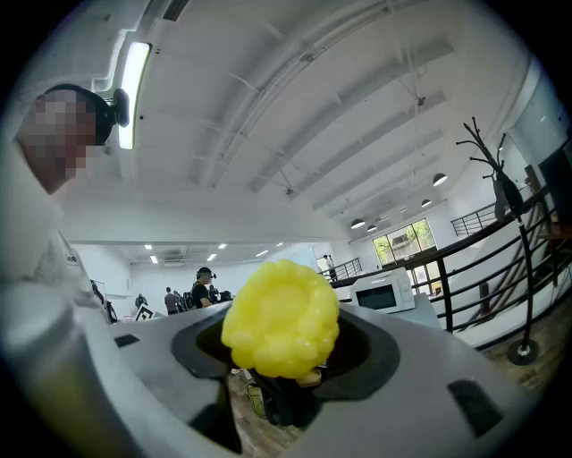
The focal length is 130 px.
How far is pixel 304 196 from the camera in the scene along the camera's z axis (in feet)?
15.854

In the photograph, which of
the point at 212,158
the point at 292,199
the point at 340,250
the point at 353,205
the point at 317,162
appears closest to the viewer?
the point at 212,158

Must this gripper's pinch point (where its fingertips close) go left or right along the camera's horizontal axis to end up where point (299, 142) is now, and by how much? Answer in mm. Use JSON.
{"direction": "right", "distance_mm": 303}

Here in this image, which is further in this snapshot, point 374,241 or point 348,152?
point 374,241

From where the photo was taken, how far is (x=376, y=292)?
0.783m

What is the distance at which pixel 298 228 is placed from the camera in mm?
4427

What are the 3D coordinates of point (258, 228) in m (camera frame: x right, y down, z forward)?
(-0.669, -0.082, 3.337)

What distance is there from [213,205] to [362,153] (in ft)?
13.659

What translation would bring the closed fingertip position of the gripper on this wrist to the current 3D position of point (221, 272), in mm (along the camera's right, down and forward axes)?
(-3243, 1997, 6203)

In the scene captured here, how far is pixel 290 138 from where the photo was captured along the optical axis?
2.427 m

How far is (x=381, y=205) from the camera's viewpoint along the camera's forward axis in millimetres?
6127

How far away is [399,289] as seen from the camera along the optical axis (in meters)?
0.673

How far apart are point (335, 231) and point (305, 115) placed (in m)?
5.246

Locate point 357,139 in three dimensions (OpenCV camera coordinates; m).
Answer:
(1.842, -2.360, 2.793)

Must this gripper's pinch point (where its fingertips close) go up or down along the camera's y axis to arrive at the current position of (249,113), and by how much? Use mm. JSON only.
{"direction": "up", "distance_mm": 1683}

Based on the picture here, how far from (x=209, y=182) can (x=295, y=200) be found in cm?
303.5

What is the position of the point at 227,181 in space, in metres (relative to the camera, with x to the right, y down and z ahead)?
(-1.386, -1.213, 2.970)

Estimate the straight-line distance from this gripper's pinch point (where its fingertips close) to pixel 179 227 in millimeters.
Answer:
2779

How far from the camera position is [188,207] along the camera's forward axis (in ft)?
7.594

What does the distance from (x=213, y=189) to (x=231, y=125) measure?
1526 mm

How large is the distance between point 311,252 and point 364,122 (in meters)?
5.540

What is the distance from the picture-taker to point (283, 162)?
9.174 feet

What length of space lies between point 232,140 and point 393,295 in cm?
263.9

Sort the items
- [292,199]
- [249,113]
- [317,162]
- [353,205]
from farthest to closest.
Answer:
[353,205] > [292,199] > [317,162] > [249,113]

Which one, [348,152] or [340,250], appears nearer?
[348,152]

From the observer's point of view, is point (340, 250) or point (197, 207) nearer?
point (197, 207)

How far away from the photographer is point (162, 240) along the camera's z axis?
183.2cm
